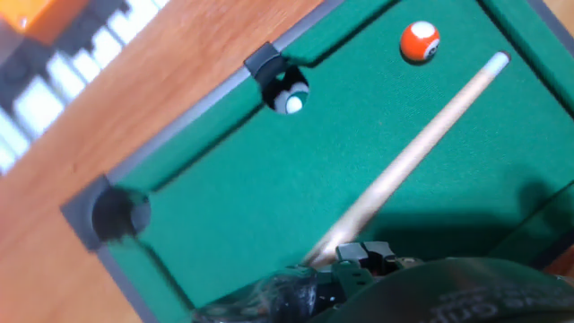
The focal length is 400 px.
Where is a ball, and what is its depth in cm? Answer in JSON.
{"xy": [421, 37], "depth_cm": 28.2}
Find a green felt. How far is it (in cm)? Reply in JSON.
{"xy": [246, 209], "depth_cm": 29.2}
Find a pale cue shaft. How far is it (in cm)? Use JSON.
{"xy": [352, 223], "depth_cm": 27.9}
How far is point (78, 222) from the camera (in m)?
0.285
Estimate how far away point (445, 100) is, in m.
0.294
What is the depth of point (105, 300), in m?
0.341
